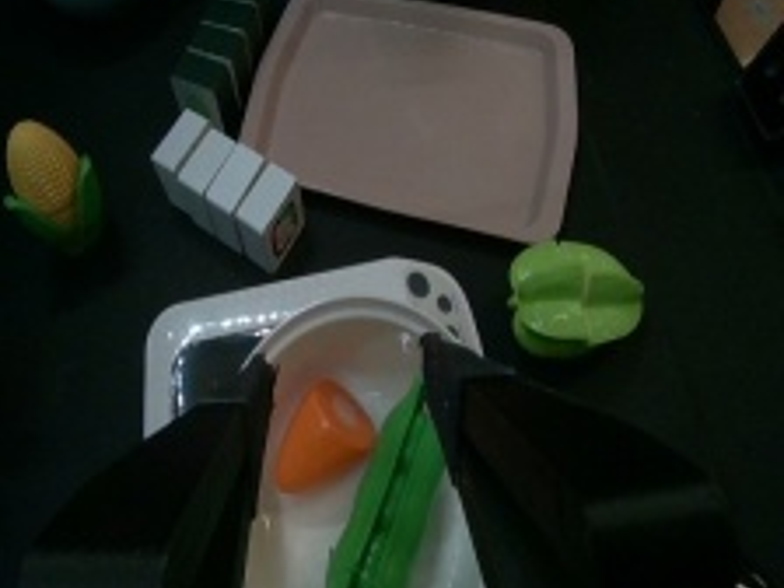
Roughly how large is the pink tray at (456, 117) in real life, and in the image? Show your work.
Real span: about 21.8 cm
Edge pixels: (258, 74), (576, 142)
Span in the image = sqrt((576 - 258)^2 + (142 - 74)^2) = 325 px
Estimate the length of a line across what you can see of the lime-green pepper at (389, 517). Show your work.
Real span: about 3.0 cm
Edge pixels: (355, 508), (426, 527)
Span in the image = sqrt((426 - 355)^2 + (527 - 508)^2) = 73 px
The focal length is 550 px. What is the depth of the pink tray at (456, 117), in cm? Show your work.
Distance from the camera = focal length * real span / span in the image = 550 * 21.8 / 325 = 36.9 cm
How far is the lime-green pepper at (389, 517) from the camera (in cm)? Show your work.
Distance from the camera = focal length * real span / span in the image = 550 * 3.0 / 73 = 22.6 cm
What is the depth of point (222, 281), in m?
0.340
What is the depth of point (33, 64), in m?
0.425
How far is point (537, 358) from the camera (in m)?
0.307
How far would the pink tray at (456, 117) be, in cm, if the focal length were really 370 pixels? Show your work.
Distance from the camera = focal length * real span / span in the image = 370 * 21.8 / 325 = 24.8 cm
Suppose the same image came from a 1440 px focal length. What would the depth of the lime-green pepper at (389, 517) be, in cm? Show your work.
Distance from the camera = focal length * real span / span in the image = 1440 * 3.0 / 73 = 59.2 cm
